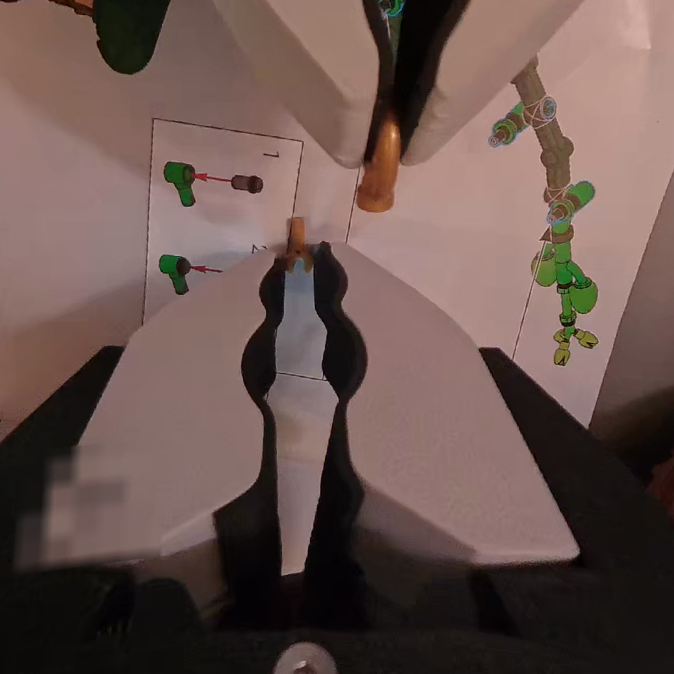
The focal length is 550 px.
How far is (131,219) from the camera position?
0.452ft

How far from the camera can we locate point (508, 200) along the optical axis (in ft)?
0.46

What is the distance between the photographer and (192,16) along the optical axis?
0.393 feet

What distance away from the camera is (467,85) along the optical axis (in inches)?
2.73

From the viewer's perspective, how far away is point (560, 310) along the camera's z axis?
15.4 centimetres

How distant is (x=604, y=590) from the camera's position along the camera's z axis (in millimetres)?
64

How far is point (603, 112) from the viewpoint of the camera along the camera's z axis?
0.437ft

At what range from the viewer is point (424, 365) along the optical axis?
0.09m

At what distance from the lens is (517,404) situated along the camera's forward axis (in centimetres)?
8.6

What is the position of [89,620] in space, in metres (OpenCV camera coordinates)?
(-0.026, 0.029, 0.058)
